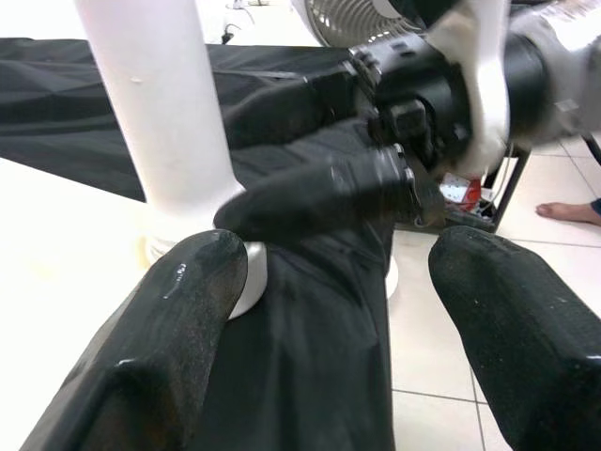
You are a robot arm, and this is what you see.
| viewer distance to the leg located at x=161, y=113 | 134 millimeters. |
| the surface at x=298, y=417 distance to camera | 153 millimeters. |
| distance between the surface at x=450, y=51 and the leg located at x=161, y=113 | 108 millimeters. |
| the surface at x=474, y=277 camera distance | 80 millimeters. |
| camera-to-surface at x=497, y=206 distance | 1132 millimeters. |
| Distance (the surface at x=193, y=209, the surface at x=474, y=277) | 114 millimeters. |
